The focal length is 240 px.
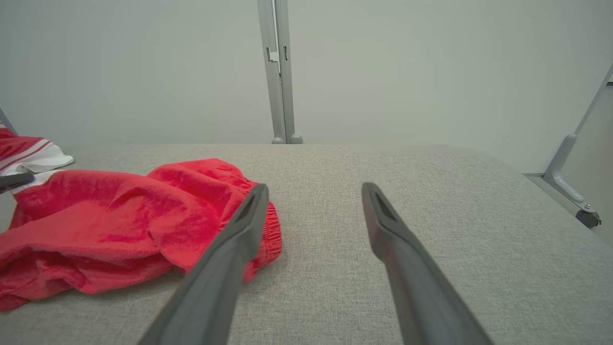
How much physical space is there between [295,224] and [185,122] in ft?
2.100

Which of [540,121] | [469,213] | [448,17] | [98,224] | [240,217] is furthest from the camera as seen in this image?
[540,121]

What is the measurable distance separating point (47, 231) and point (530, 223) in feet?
1.547

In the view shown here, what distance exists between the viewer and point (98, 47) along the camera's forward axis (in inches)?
24.22

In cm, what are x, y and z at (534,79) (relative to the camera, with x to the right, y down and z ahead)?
(65.0, -26.6, 64.6)

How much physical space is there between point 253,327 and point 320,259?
0.249 feet

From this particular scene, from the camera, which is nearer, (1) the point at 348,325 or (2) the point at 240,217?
(2) the point at 240,217

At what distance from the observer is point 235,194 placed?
183 mm

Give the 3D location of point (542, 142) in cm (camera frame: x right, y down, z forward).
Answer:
(78.1, -9.9, 75.0)

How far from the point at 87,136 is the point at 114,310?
85.9 centimetres

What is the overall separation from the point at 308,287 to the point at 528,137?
0.933 metres

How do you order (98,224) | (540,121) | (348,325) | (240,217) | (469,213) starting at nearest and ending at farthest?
(240,217) → (348,325) → (98,224) → (469,213) → (540,121)

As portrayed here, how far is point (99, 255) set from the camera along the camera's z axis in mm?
165

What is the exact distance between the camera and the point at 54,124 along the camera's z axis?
0.738m

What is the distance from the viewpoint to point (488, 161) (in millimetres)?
381

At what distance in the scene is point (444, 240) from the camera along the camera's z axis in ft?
0.761

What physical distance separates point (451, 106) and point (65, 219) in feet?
2.791

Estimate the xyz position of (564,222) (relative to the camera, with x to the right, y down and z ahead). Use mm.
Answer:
(298, 59, 258)

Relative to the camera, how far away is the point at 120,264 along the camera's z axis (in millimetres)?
173

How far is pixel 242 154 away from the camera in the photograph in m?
0.397

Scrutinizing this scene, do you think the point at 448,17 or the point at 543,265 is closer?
the point at 543,265

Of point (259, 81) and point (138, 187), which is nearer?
point (138, 187)

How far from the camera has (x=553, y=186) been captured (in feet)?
2.587
